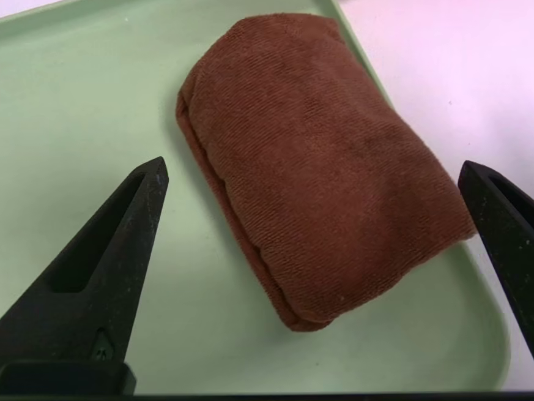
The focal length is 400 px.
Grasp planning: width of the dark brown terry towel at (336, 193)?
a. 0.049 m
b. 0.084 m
b
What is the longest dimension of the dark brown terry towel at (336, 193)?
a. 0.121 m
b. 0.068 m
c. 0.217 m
a
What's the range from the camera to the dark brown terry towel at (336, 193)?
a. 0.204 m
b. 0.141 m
b
